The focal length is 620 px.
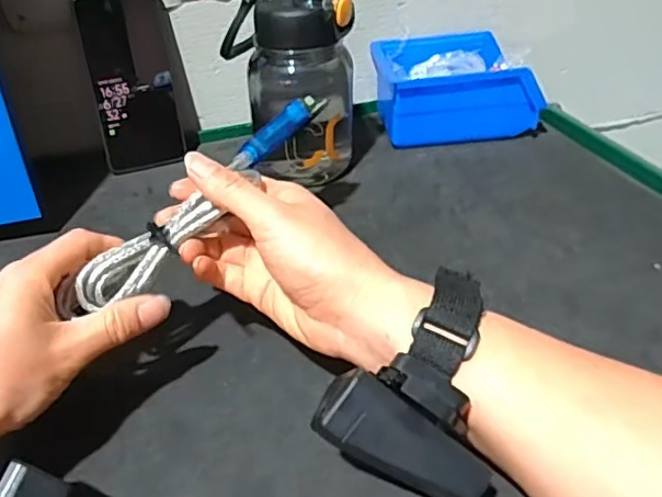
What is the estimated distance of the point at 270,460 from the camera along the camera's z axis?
315 mm

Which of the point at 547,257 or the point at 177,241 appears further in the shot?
the point at 547,257

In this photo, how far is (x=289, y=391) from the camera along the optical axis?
13.98 inches

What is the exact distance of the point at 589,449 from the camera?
0.265 meters

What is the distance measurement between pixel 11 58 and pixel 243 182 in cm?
33.0

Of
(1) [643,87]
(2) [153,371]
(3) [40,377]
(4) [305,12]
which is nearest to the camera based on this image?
(3) [40,377]

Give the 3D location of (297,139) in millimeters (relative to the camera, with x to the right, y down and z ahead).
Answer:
(-30, -90, 514)

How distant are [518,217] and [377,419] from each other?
28.5 centimetres

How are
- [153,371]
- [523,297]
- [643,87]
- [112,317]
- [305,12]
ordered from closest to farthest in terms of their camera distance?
[112,317] < [153,371] < [523,297] < [305,12] < [643,87]

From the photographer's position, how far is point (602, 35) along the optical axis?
72.1 cm

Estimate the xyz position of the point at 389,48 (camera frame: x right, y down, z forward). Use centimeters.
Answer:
(5.4, -19.8, 62.7)

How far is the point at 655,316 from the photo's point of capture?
40.6 cm

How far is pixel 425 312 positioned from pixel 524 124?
35.9 centimetres

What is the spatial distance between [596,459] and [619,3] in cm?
59.0

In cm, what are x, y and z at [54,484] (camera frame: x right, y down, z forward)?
(-12.1, 10.4, 25.6)

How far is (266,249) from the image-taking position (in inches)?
12.20

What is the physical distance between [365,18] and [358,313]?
1.347 ft

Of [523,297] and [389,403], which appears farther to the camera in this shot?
[523,297]

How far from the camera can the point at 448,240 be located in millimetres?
476

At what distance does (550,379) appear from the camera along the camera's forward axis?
0.277 m

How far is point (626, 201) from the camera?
0.523 meters

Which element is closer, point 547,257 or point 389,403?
point 389,403

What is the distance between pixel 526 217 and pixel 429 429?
27.7 cm
